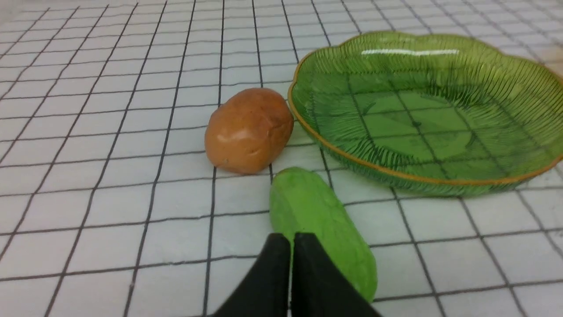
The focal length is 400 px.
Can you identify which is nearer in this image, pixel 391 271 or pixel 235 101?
pixel 391 271

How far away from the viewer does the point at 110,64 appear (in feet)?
1.64

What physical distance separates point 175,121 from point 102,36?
0.26 metres

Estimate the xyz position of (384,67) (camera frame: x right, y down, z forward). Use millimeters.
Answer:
(111, -106, 439)

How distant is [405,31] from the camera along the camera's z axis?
1.809 ft

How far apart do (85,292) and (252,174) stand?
0.15m

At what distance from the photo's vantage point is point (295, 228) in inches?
9.43

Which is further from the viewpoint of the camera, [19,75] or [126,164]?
[19,75]

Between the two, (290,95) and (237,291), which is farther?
(290,95)

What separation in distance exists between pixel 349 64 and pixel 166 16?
33.2 centimetres

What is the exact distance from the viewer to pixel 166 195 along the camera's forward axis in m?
0.32

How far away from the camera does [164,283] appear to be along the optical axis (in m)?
0.26

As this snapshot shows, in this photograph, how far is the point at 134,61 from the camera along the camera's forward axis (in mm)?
503

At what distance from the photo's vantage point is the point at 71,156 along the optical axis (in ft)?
1.19

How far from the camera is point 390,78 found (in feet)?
1.44

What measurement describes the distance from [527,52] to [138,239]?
19.38 inches

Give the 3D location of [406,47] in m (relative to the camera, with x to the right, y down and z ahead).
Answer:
(0.134, -0.127, 0.435)

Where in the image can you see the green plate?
(351, 154)
